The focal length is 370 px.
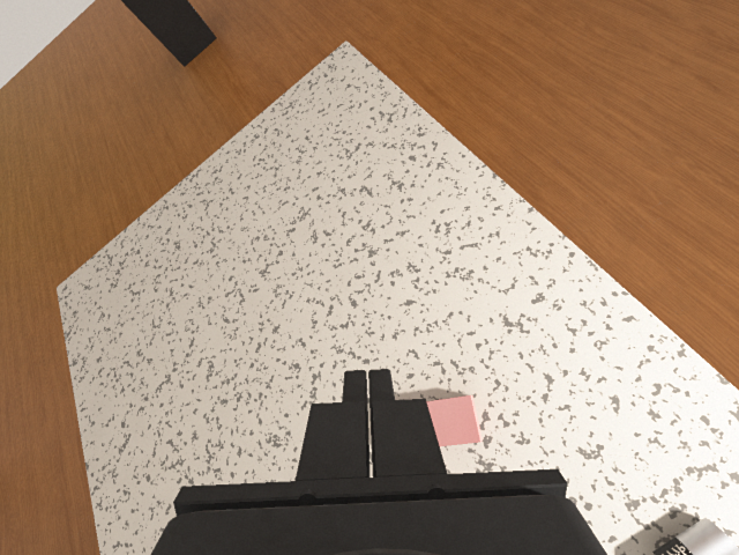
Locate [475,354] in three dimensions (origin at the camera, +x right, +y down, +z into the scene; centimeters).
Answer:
(11.5, 8.4, 39.8)

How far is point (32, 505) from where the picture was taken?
159.1cm

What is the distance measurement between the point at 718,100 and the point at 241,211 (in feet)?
4.915

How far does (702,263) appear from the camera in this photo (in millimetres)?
1033

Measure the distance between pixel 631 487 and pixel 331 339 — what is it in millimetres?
328

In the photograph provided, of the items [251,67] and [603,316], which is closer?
[603,316]

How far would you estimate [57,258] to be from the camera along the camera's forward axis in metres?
2.116

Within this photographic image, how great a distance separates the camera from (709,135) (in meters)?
1.131

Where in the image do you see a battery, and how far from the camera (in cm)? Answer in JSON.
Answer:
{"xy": [700, 541], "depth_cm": 27.7}

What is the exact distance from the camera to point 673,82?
1221 mm

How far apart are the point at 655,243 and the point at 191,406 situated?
4.184 ft

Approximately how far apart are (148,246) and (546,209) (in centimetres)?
116.2

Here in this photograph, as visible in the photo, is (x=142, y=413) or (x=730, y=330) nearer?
(x=142, y=413)

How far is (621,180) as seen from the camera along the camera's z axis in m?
1.178

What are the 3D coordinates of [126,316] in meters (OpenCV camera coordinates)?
(-0.402, 0.064, 0.604)

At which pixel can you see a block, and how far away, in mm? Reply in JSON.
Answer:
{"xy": [455, 421], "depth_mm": 362}

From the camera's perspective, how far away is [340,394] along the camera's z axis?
0.436m

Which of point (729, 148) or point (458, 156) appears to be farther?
point (729, 148)

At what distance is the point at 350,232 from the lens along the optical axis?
1.653 feet
